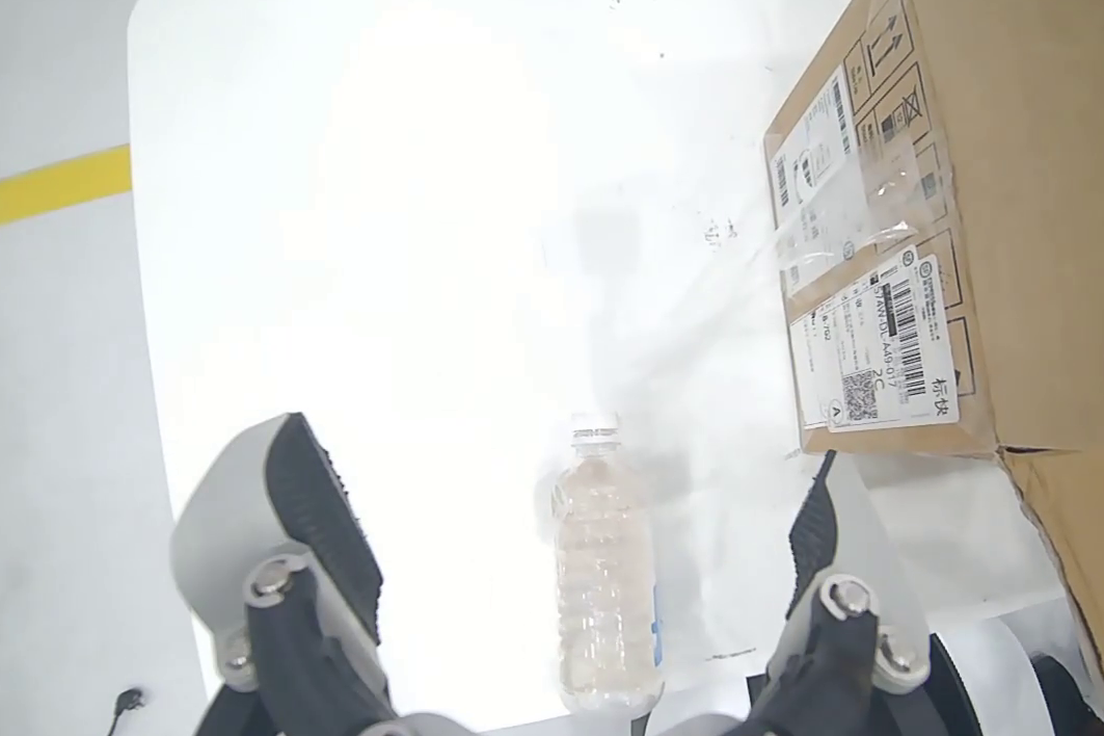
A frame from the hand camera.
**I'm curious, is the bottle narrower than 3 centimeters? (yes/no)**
No.

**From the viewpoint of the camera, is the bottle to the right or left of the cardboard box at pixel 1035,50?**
Left.

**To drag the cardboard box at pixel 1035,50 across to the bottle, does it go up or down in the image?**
Down.

